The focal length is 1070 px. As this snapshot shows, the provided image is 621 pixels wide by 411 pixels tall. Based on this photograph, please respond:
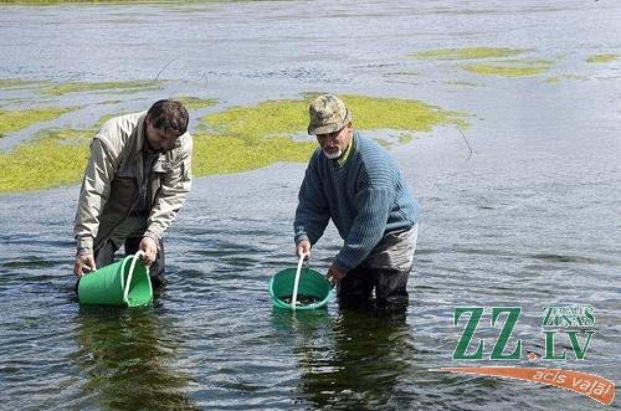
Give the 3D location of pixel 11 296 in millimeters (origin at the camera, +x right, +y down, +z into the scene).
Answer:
(-2251, 682, 8070)

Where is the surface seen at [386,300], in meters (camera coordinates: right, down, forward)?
(0.51, 0.63, 7.12)

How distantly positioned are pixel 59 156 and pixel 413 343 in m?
8.65

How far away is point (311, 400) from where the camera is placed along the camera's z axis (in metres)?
5.93

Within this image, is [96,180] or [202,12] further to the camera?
[202,12]

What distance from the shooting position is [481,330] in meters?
7.17

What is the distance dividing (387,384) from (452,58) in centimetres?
2108

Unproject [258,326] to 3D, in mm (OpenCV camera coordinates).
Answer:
(-350, 816, 7238)

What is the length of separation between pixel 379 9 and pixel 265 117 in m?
33.7

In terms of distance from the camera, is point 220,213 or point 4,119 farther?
point 4,119

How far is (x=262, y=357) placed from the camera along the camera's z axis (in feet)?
21.7

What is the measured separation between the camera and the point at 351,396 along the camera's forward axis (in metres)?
5.96

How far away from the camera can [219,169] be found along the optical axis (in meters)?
13.6

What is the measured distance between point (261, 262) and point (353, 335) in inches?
89.0

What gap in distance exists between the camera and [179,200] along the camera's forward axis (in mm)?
7332

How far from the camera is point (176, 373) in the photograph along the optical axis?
637 centimetres

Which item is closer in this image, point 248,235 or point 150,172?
point 150,172

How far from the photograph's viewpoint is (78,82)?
884 inches

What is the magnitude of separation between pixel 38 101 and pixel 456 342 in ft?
46.4

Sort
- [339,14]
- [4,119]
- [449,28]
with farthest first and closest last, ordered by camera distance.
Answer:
[339,14], [449,28], [4,119]

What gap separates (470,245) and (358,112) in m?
8.26

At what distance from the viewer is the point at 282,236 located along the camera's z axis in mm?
10047

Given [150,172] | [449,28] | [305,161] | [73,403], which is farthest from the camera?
[449,28]
